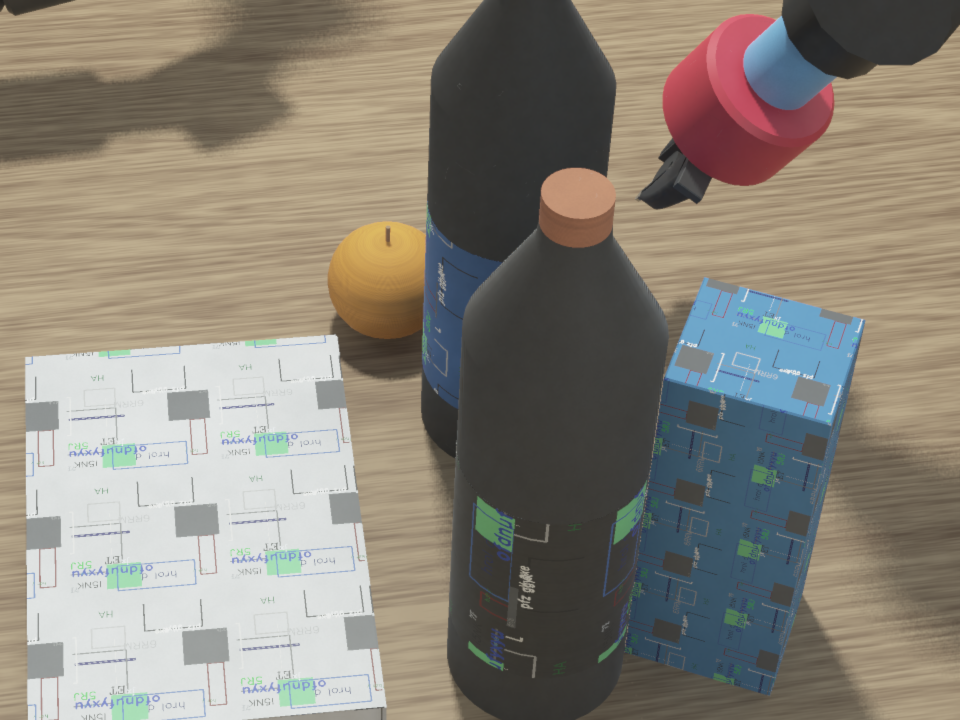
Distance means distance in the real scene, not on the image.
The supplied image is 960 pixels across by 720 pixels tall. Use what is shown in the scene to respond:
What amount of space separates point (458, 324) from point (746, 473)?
0.197m

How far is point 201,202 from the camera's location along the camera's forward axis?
4.487 feet

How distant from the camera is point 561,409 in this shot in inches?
37.64

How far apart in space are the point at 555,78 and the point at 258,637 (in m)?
0.307

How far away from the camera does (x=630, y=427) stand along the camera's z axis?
98.0 centimetres

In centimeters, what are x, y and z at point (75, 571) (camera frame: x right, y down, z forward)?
(-20.1, 10.5, 114.9)

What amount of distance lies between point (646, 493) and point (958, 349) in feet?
1.098

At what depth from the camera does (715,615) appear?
1.110 m

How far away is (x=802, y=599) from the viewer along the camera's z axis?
118.3 centimetres

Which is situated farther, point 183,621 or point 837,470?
point 837,470

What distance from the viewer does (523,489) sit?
998 millimetres

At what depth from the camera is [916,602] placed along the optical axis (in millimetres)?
1185

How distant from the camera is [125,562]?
1155 millimetres

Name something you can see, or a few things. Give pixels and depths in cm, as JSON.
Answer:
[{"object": "box", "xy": [739, 482], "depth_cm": 103.9}]

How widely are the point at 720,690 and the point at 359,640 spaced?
180mm

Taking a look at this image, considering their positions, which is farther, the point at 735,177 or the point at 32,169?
the point at 32,169

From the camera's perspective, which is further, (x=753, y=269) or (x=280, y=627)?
(x=753, y=269)

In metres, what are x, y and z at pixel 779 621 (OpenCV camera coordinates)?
(0.142, 0.124, 1.097)
